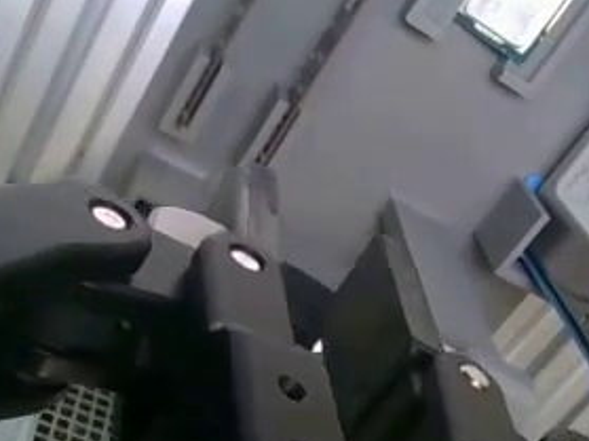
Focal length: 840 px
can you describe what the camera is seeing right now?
dark gripper parts with shiny round fasteners fill the lower part of the view, in front of a flat grey surface. there are two slotted holders towards the top left, a pale shiny square piece at the top right, and pale ridged strips along the left side. a blue cable or strip runs down the right edge.
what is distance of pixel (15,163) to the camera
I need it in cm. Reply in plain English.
Looking through the camera, pixel (15,163) is about 36.7 centimetres away.
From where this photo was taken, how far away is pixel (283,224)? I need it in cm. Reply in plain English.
Along the camera's viewing axis, pixel (283,224) is 38.2 centimetres out.
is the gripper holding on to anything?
it doesn't look like it, i can't see anything clearly held between the fingers.
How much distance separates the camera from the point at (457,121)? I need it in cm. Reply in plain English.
The depth of the point at (457,121) is 36.4 centimetres.
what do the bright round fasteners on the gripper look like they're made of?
shiny metal, by the look of it
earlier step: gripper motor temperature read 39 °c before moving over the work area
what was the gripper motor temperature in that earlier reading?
39 °c
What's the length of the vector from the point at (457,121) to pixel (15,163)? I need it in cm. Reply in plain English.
The distance of the point at (457,121) from pixel (15,163) is about 19.3 centimetres.
